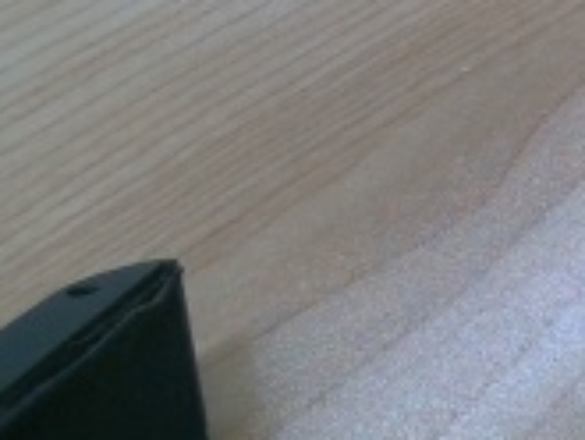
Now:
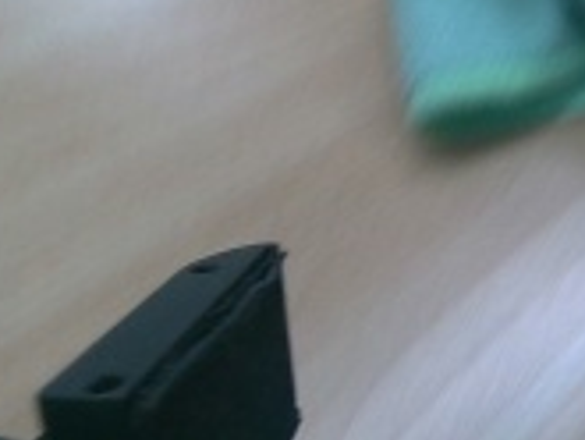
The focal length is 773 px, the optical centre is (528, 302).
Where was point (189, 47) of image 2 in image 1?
out of view
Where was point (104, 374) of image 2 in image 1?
on the gripper
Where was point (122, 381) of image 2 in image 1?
on the gripper
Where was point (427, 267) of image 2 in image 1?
out of view
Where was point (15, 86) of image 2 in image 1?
out of view
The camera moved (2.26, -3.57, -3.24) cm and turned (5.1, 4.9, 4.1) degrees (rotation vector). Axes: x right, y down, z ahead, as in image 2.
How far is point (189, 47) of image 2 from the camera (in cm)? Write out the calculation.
Match in image 1: out of view, so can't triangulate
Estimated depth: about 18.8 cm
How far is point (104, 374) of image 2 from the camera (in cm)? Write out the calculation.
Match in image 1: it moves with the camera, so can't triangulate
Estimated depth: about 7.2 cm
